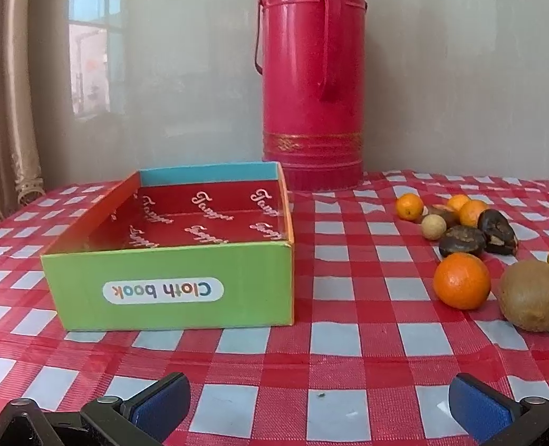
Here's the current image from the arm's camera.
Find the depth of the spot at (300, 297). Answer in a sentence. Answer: Looking through the camera, the spot at (300, 297) is about 27.2 cm away.
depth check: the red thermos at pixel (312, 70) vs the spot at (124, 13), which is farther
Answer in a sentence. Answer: Checking the red thermos at pixel (312, 70) against the spot at (124, 13), the farther from the camera turns out to be the spot at (124, 13).
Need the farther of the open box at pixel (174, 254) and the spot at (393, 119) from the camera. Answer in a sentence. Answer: Of the open box at pixel (174, 254) and the spot at (393, 119), the more remote from the camera is the spot at (393, 119).
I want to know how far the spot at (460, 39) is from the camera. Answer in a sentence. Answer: The spot at (460, 39) appears at a camera distance of 56.4 cm.
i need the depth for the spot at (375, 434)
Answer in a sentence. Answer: From the viewpoint of this photo, the spot at (375, 434) is 15.5 cm away.
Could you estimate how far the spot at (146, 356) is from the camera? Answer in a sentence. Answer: The camera is separated from the spot at (146, 356) by 21.5 cm.
